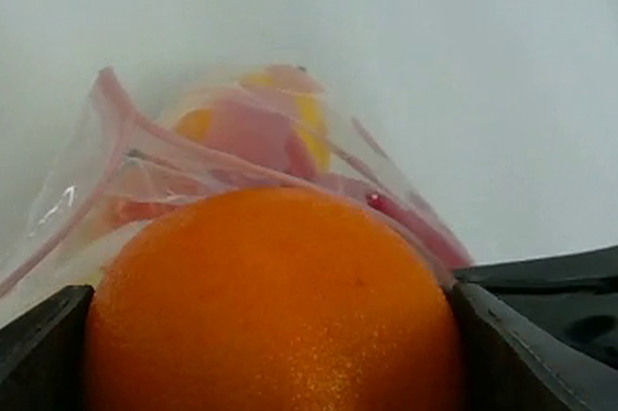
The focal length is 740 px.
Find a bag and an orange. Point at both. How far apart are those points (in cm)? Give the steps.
Bag: at (168, 158), depth ≈ 23.2 cm
Orange: at (271, 374), depth ≈ 10.8 cm
Gap across the image ≈ 5.2 cm
Depth gap = 23.2 - 10.8 = 12.4 cm
Distance = √(gap across the image² + depth gap²) = √(5.2² + 12.4²) = 13.4 cm
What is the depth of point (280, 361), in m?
0.108
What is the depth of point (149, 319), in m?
0.115
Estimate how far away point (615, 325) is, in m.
0.129
